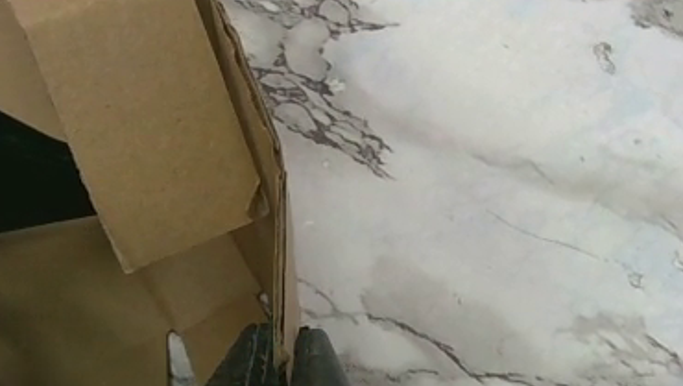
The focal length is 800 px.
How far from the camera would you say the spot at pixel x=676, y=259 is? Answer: 23.4 cm
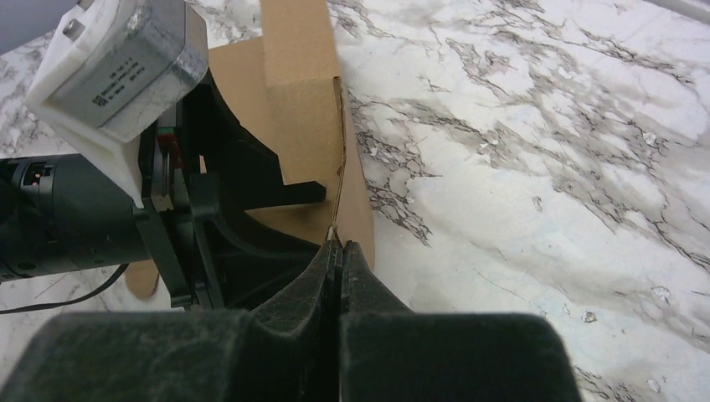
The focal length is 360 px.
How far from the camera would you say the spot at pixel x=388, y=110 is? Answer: 31.7 cm
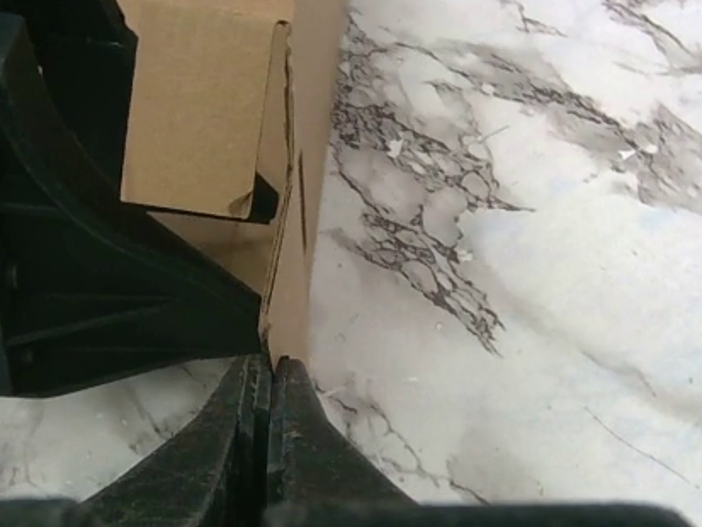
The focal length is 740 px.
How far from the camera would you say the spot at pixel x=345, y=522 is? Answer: 3.3 cm
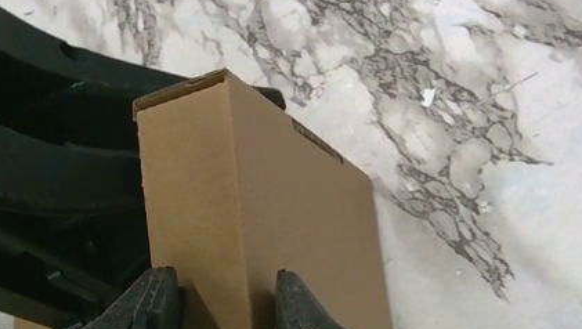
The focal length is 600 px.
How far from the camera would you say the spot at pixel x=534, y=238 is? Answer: 24.7 cm
